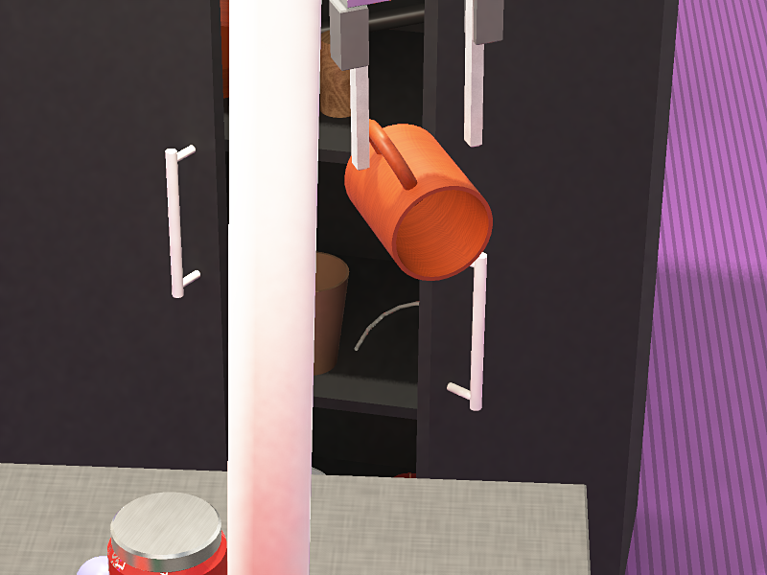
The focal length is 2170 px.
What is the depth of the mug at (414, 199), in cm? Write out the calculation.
True size ≈ 10.4 cm
Opposite edges: (369, 144), (468, 265)
Size in pixels = √((468 − 369)² + (265 − 144)²) = 156 px
Depth = focal length × true size ÷ size in pixels = 2170 × 10.4 ÷ 156 = 144.7 cm
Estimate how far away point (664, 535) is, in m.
2.67
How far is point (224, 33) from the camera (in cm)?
244.3
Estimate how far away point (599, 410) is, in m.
2.22
